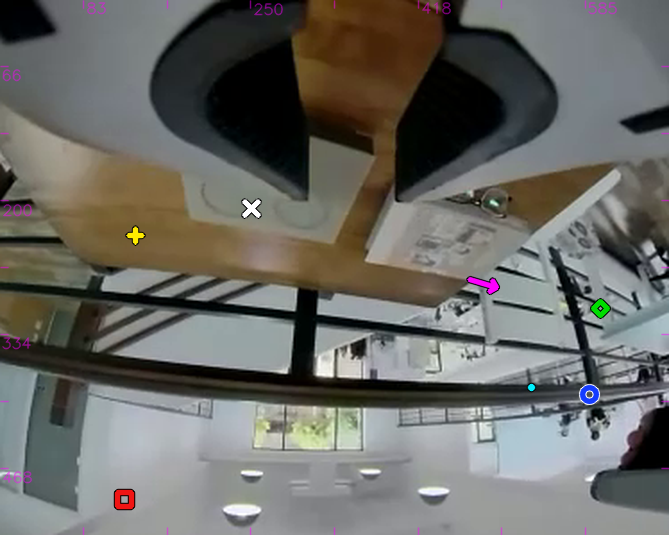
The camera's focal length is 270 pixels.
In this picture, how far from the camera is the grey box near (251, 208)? 0.419 m
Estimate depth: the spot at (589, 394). 0.874 m
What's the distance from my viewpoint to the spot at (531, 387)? 0.805 m
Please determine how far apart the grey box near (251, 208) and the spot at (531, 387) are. 1.098 m
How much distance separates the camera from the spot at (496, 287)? 0.791 m
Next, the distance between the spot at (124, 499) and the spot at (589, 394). 4.511 m
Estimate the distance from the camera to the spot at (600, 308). 1.025 m
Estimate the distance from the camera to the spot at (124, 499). 2.011 m
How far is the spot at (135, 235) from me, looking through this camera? 0.535 m
